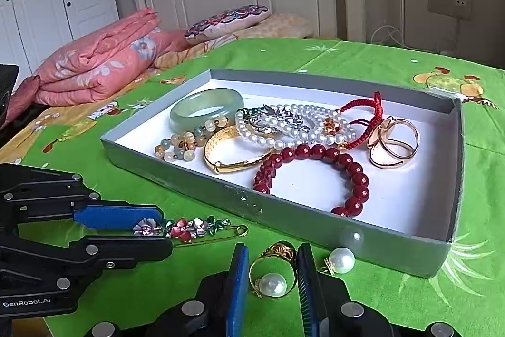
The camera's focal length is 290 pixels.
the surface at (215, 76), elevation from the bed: 22 millimetres
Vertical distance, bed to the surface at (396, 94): 24 millimetres
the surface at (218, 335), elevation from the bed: 59 millimetres
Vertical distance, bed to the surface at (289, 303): 0 millimetres
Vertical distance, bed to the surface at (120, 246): 27 millimetres
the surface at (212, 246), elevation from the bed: 0 millimetres
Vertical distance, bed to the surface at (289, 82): 20 millimetres
